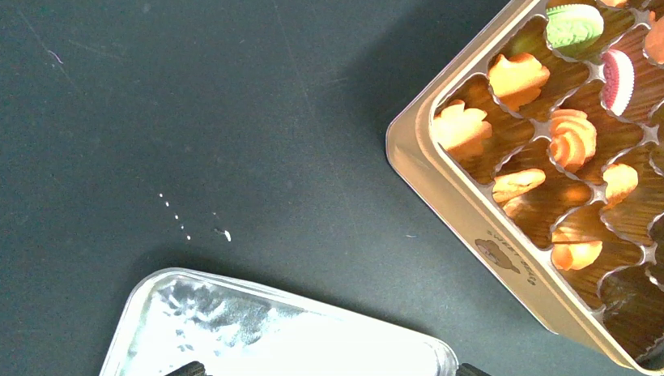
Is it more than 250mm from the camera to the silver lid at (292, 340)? no
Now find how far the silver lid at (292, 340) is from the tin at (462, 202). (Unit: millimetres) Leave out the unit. 116
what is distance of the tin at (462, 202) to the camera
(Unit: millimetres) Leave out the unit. 172
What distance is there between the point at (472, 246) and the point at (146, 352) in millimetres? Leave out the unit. 188
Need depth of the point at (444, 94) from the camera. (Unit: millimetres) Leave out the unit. 156
